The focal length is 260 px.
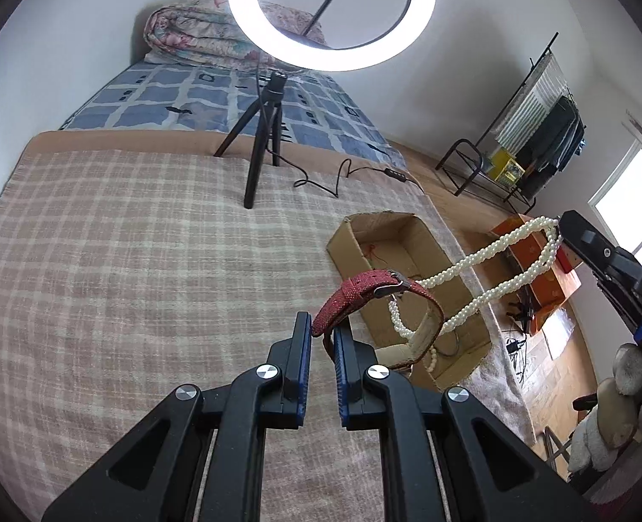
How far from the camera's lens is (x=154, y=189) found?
0.318 meters

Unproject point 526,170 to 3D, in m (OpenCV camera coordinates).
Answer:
(1.965, -0.849, 1.815)

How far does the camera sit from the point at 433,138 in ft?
6.232

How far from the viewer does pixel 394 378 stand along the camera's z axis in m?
0.074

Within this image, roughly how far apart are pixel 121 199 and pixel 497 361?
69.6 centimetres

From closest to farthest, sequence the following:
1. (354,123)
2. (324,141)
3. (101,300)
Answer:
1. (101,300)
2. (324,141)
3. (354,123)

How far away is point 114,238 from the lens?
250mm

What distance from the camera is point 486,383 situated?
345 mm

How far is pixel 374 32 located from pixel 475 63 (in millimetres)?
1923

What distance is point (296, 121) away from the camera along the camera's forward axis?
67.1 cm

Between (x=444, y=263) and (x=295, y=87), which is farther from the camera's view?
(x=295, y=87)

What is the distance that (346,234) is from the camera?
334mm

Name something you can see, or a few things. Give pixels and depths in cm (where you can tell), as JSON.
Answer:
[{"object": "red strap watch", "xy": [362, 290], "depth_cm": 11.3}, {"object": "white pearl necklace", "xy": [500, 246]}, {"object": "blanket", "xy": [129, 263], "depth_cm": 24.6}]

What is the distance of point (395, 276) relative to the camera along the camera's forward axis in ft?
0.391

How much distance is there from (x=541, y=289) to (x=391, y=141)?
1.530m

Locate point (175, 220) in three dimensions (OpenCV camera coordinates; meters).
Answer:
(-0.193, -0.053, 0.307)

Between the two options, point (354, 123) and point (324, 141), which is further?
point (354, 123)

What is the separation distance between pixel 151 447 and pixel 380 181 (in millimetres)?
626
